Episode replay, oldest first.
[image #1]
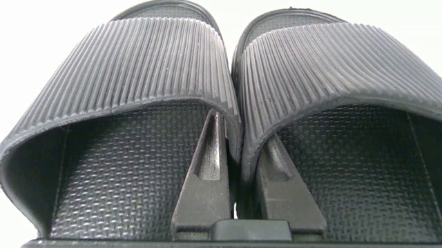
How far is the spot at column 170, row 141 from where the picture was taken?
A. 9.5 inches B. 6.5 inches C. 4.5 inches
C. 4.5 inches

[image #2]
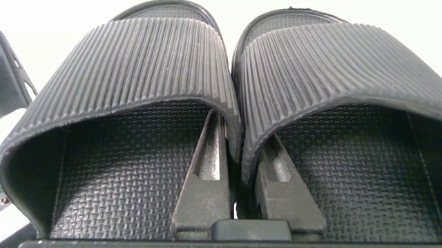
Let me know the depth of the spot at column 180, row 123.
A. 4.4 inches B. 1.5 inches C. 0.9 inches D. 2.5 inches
A. 4.4 inches

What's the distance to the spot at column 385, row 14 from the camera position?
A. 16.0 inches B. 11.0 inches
B. 11.0 inches

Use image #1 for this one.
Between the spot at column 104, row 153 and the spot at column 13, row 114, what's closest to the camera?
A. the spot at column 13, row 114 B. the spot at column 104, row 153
B. the spot at column 104, row 153

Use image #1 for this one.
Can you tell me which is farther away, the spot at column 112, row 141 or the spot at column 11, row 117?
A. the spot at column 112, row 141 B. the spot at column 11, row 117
B. the spot at column 11, row 117

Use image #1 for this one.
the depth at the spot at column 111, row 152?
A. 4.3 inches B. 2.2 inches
A. 4.3 inches

